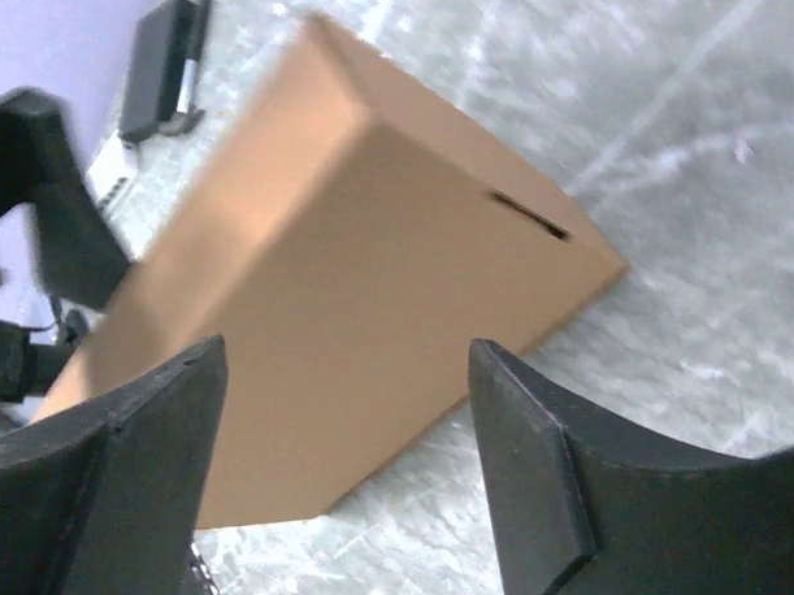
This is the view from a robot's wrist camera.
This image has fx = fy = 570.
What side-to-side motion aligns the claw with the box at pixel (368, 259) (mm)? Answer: That's 5 mm to the right.
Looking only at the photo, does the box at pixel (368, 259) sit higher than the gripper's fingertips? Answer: Yes.
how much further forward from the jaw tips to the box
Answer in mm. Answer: It's 49 mm.
